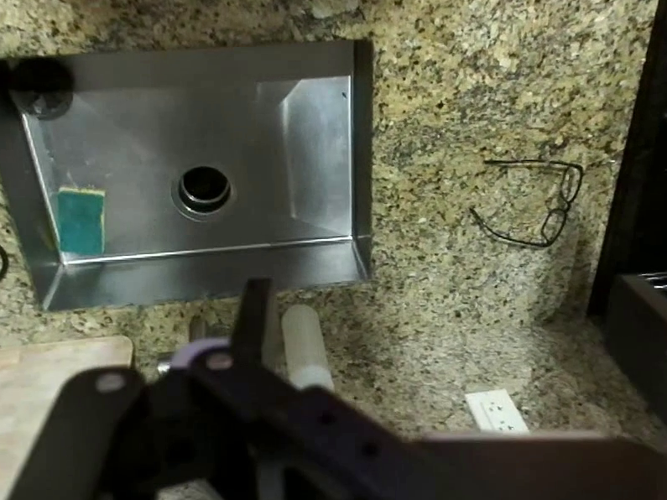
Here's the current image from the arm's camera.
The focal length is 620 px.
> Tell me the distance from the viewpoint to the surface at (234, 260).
1.058 m or so.
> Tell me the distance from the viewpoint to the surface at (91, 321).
0.947 m or so.
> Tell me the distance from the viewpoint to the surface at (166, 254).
1.070 m or so.
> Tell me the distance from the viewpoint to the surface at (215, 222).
1.060 m or so.
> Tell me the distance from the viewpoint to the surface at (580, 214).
0.989 m or so.
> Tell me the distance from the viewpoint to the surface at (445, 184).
0.922 m or so.
